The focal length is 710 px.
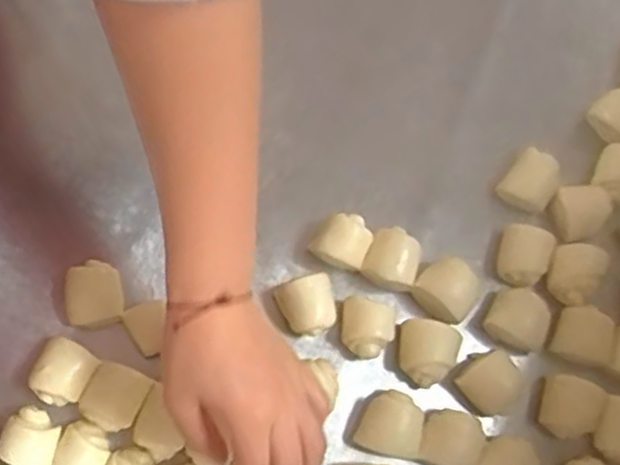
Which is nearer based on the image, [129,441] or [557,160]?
[129,441]

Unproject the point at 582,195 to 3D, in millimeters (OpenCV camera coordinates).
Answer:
(196, -26, 547)

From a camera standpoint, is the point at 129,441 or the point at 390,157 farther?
the point at 390,157

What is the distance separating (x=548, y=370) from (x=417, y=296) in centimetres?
10.9

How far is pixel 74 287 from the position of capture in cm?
47.6

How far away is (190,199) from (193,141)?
0.030 m

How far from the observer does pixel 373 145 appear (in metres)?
0.560

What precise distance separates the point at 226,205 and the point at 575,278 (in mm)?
283

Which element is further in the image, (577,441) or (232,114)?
(577,441)

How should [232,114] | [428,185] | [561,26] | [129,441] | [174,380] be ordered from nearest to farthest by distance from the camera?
[232,114] → [174,380] → [129,441] → [428,185] → [561,26]

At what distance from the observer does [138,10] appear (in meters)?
0.329

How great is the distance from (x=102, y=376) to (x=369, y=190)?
9.38 inches

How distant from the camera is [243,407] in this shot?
0.376 meters

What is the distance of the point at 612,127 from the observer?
1.882 feet

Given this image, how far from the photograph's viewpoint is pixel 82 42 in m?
0.541

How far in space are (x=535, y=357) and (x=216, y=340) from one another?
26.1 centimetres

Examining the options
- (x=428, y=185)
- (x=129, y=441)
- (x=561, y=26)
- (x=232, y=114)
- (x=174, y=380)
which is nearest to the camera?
(x=232, y=114)

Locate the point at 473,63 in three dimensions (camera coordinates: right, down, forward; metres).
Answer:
(0.126, -0.132, 0.587)

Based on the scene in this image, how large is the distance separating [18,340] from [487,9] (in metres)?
0.446

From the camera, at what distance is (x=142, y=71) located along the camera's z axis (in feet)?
1.137

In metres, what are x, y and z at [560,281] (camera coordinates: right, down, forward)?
(0.176, 0.035, 0.528)

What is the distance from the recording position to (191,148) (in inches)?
13.86

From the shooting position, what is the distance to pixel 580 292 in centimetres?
52.2
